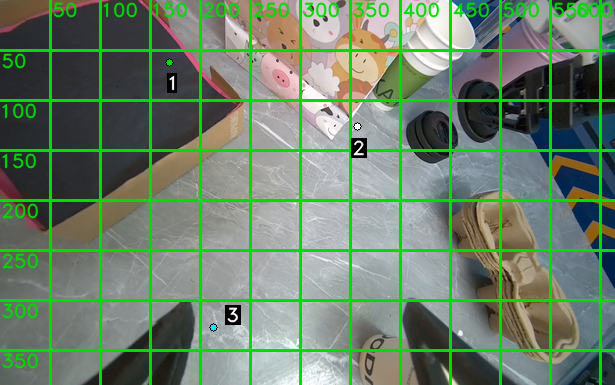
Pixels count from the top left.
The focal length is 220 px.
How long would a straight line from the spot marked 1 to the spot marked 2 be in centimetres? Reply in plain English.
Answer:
It comes to 28.4 cm.
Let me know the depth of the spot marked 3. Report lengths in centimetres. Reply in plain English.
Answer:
The depth is 22.7 cm.
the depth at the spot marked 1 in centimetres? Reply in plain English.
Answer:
25.7 cm from the camera.
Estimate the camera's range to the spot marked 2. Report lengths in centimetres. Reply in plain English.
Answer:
Estimated at 37.6 cm.
